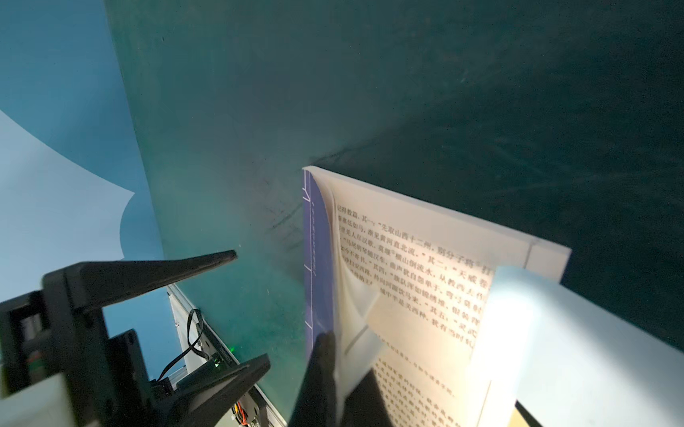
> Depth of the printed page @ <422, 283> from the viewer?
It's about 14.9 cm away.
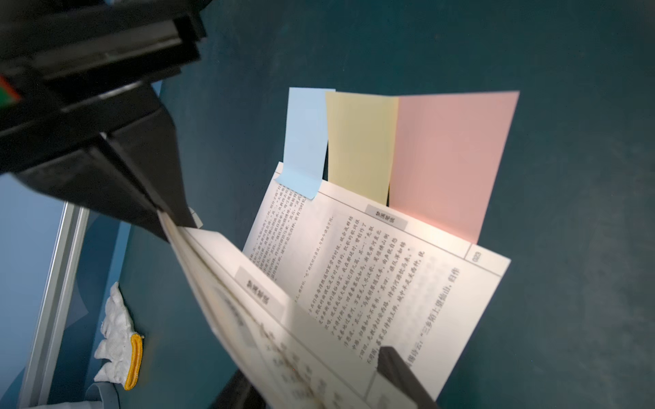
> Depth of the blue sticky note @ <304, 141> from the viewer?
It's about 20.3 cm away.
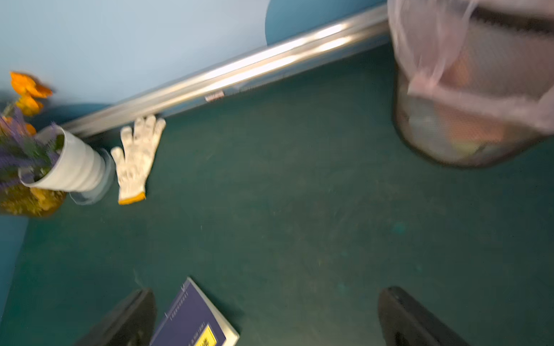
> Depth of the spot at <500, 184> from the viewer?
It's about 34.9 cm away.
